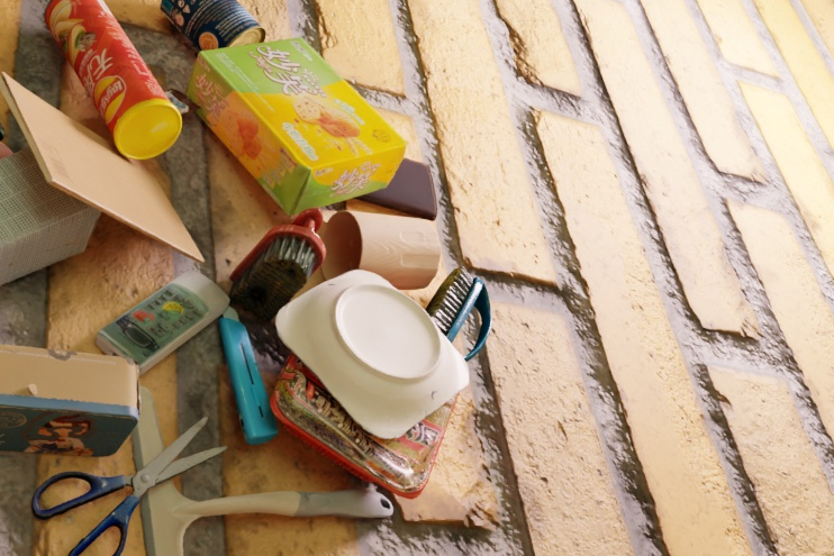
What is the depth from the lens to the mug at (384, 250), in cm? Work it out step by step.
Edges: (320, 238), (441, 250)
True span across the line of sight ≈ 13.1 cm
Span in the image = √((441 - 320)² + (250 - 238)²) = 122 px
Focal length ≈ 1030 px
Depth = focal length · true span / span in the image = 1030 · 13.1 / 122 = 110.6 cm
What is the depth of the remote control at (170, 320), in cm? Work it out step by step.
Edges: (108, 354), (212, 281)
True span across the line of sight ≈ 12.0 cm
Span in the image = √((212 - 108)² + (354 - 281)²) = 127 px
Depth = focal length · true span / span in the image = 1030 · 12.0 / 127 = 97.3 cm
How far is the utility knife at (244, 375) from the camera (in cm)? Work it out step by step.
Edges: (226, 310), (264, 443)
True span across the line of sight ≈ 13.0 cm
Span in the image = √((264 - 226)² + (443 - 310)²) = 138 px
Depth = focal length · true span / span in the image = 1030 · 13.0 / 138 = 97.0 cm
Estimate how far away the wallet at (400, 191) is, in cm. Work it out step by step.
Edges: (361, 196), (436, 218)
True span across the line of sight ≈ 9.2 cm
Span in the image = √((436 - 361)² + (218 - 196)²) = 78 px
Depth = focal length · true span / span in the image = 1030 · 9.2 / 78 = 121.5 cm
